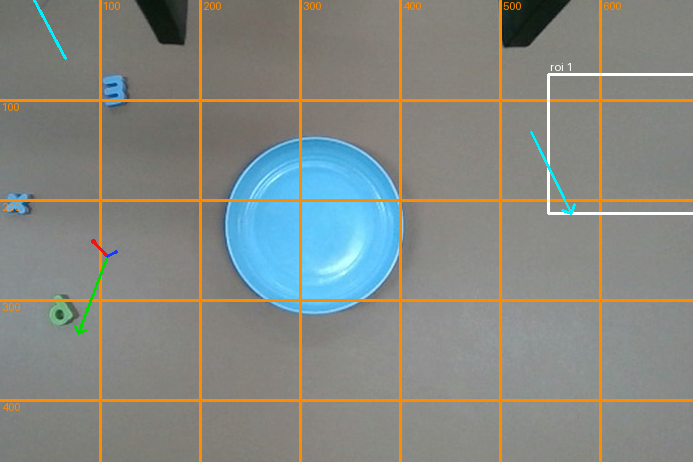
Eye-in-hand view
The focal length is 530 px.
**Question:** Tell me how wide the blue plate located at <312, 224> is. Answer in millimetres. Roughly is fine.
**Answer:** Roughly 201 millimetres.

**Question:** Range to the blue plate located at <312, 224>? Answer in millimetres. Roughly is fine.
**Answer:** Roughly 619 millimetres.

